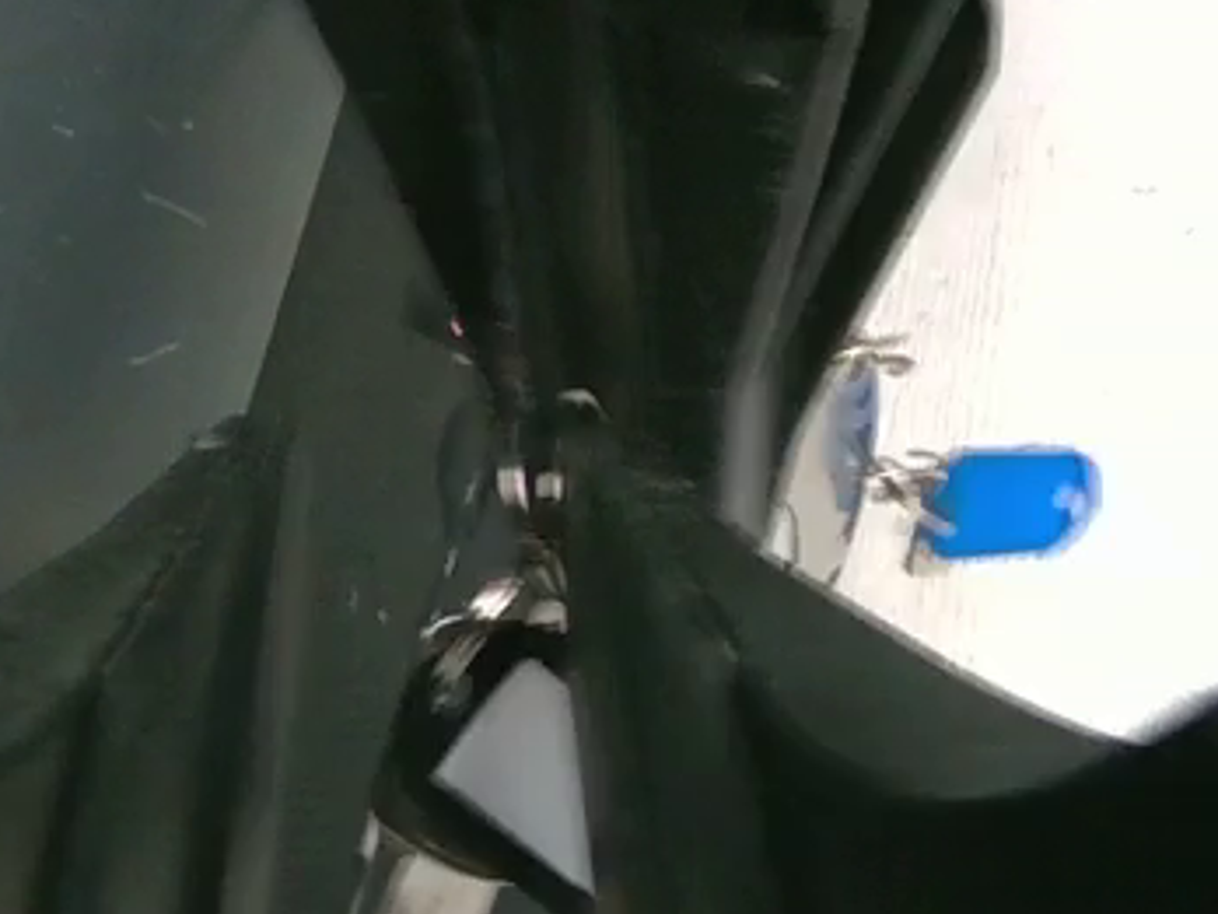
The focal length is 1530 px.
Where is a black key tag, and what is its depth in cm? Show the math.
Location: (477, 803)
Opposite edges: (474, 621), (485, 876)
Apparent span = √((485 - 474)² + (876 - 621)²) = 255 px
Actual span ≈ 2.5 cm
Distance = focal length × actual span / apparent span = 1530 × 2.5 / 255 = 15.0 cm
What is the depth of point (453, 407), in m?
0.44
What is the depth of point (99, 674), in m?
0.08
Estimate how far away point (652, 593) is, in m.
0.10
